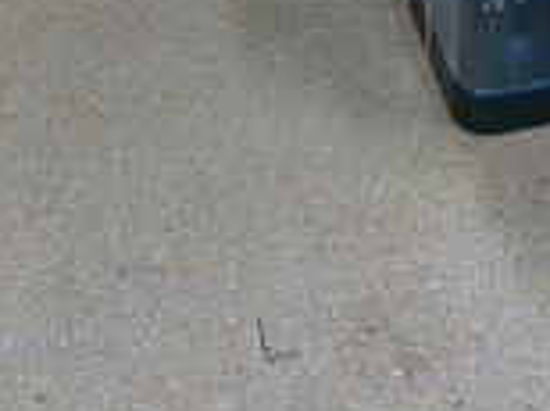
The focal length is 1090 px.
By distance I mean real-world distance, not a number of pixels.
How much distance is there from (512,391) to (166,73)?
0.253 metres

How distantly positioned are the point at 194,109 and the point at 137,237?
3.20 inches

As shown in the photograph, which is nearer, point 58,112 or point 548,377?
point 548,377

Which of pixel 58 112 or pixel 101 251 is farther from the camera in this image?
pixel 58 112

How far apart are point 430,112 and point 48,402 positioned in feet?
0.746

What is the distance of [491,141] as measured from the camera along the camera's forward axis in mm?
541

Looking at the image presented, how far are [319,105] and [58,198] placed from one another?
13.6 cm

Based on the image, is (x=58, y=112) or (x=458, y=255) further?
(x=58, y=112)

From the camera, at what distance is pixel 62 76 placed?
1.955ft

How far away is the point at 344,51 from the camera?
0.587 m

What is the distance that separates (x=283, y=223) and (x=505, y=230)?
0.105 metres

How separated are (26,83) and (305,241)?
18.2 centimetres

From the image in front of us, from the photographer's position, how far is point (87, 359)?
49.3 centimetres

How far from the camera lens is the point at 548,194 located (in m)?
0.518

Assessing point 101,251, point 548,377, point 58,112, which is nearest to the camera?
point 548,377

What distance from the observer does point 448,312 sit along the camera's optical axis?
48.6cm

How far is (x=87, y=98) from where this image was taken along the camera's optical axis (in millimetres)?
584

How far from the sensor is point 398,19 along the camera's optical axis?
1.961 feet

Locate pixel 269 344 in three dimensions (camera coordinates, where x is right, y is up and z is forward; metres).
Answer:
(-0.002, -0.060, 0.487)

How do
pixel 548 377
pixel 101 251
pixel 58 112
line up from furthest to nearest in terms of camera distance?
pixel 58 112 → pixel 101 251 → pixel 548 377

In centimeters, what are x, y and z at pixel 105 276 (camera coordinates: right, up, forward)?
(-7.6, -3.2, 51.7)

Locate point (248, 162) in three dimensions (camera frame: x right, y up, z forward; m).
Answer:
(-0.013, 0.021, 0.549)

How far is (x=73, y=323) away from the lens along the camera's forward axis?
19.87 inches
